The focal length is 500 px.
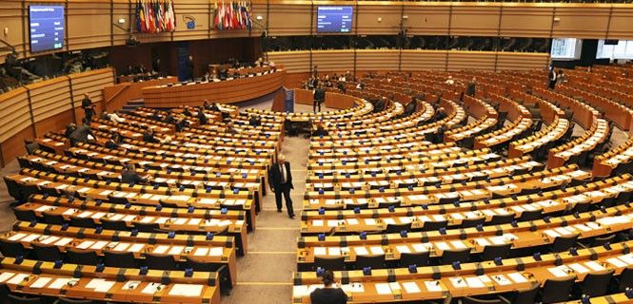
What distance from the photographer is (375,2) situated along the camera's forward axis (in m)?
33.7

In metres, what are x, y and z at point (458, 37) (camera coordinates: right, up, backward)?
(9.70, 7.85, -34.50)

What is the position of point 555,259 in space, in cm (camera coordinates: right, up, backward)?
(394, -178, -832)

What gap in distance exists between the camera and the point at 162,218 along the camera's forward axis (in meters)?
10.3

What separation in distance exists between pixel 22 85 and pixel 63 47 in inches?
107

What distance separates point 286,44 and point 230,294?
26.7m

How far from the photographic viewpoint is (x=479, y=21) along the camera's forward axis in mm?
33500

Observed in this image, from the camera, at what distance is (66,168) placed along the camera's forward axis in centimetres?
1350

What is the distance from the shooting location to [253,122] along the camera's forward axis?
19.7 metres

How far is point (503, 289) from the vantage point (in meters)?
7.63

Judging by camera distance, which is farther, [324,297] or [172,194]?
[172,194]

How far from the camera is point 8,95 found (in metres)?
16.6

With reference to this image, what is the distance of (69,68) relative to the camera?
70.1 feet

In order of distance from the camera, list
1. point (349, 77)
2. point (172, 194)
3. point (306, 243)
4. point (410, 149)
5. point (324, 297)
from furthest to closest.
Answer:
1. point (349, 77)
2. point (410, 149)
3. point (172, 194)
4. point (306, 243)
5. point (324, 297)

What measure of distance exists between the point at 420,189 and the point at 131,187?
682 centimetres

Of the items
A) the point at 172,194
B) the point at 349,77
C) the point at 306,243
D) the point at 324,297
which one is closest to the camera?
the point at 324,297

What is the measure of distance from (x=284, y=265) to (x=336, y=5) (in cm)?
2590

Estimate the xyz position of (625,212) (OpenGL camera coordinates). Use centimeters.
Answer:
(630, -123, -1027)

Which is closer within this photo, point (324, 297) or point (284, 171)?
point (324, 297)

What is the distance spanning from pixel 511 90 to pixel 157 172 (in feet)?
63.3

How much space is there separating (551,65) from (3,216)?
32.4 meters

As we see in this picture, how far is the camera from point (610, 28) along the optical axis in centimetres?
3156

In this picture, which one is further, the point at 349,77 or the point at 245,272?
the point at 349,77
